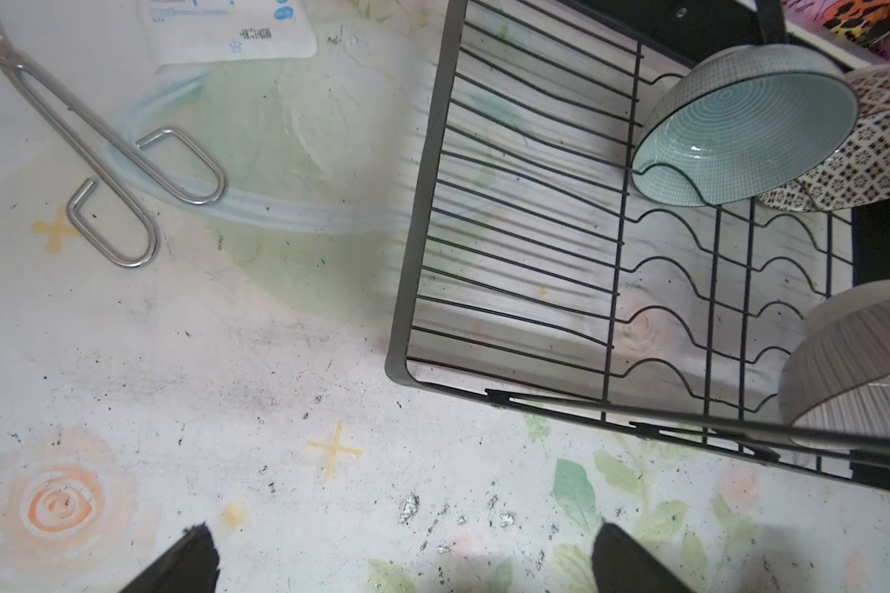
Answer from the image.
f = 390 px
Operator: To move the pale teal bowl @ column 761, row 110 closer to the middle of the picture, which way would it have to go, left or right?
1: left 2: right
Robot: 1
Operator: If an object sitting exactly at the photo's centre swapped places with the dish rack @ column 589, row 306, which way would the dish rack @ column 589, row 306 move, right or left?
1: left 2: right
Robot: 1
